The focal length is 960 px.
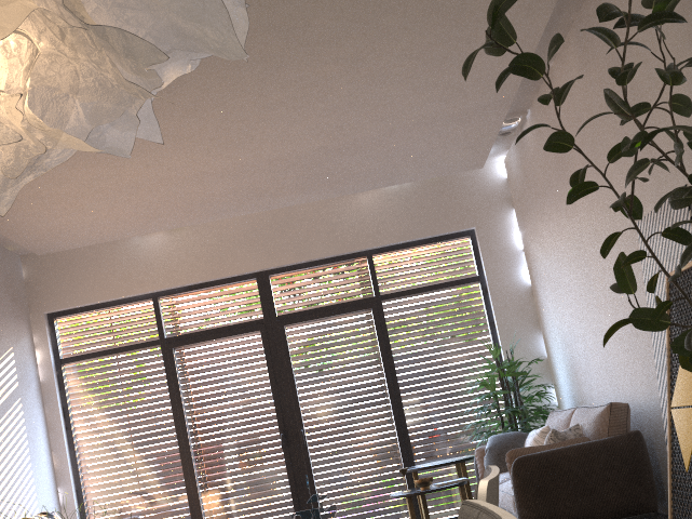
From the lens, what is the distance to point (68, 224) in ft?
28.8

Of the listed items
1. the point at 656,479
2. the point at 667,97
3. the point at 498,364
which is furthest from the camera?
the point at 498,364

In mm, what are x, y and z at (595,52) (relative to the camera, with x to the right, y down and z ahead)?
(1655, -1366, 6421)

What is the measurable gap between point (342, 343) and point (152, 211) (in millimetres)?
2427

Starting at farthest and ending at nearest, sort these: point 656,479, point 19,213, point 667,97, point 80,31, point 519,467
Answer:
point 19,213, point 656,479, point 519,467, point 667,97, point 80,31

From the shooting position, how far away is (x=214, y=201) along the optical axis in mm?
8987

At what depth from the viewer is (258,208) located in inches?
375

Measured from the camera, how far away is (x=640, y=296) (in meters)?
6.37

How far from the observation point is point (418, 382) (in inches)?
389

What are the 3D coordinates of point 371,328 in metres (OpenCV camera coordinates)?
(0.27, 0.72, 9.99)

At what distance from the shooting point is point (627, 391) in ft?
23.2

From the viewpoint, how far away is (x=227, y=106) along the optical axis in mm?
6702

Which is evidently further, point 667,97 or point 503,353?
point 503,353

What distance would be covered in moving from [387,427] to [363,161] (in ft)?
9.36

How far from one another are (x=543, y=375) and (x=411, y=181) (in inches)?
94.2

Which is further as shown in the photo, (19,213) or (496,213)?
(496,213)

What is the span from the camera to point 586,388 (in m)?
8.31

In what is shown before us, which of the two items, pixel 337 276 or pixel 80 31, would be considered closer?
pixel 80 31

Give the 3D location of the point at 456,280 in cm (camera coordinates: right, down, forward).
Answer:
(115, 22, 999)

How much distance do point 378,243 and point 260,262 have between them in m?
1.24

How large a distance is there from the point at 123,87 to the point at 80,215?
23.5 feet

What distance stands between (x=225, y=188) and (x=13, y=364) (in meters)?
2.68

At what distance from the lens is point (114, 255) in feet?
32.8
